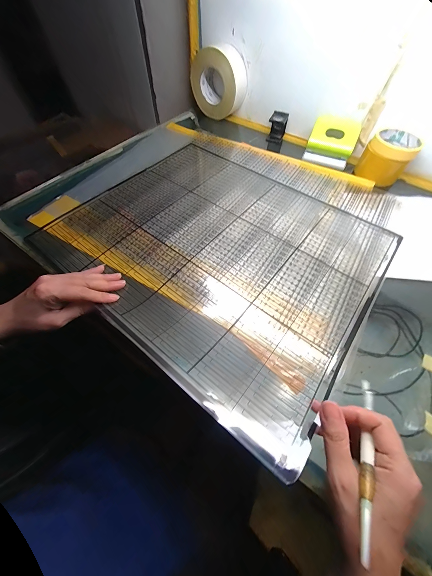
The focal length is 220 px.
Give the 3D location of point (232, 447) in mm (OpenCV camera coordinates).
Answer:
(25, 251, 353)

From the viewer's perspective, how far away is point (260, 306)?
32.4 centimetres

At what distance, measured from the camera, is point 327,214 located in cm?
43.6

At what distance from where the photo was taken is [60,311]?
0.294 m

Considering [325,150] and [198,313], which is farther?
[325,150]

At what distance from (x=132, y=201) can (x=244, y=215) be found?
0.225 meters

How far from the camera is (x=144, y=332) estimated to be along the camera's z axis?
11.32 inches

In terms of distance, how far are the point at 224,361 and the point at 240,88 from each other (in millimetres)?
702

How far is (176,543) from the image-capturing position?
29.4cm

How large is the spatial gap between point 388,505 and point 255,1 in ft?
2.853

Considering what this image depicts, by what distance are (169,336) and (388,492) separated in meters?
0.243

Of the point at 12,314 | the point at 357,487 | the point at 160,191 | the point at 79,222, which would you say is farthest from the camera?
the point at 160,191

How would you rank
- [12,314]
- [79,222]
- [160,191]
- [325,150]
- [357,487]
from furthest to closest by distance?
[325,150] → [160,191] → [79,222] → [12,314] → [357,487]

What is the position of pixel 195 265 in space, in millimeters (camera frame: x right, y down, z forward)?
(-33, -36, 361)

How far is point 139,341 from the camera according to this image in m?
0.282

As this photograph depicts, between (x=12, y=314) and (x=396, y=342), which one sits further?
(x=396, y=342)

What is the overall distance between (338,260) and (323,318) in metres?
0.118

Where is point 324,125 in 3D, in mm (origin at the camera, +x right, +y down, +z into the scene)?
(244, -365, 504)

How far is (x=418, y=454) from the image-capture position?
273 mm

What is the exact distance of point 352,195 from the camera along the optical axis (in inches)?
18.37

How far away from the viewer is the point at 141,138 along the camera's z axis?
0.592 m

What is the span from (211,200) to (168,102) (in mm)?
730

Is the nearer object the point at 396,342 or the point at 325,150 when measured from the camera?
the point at 396,342
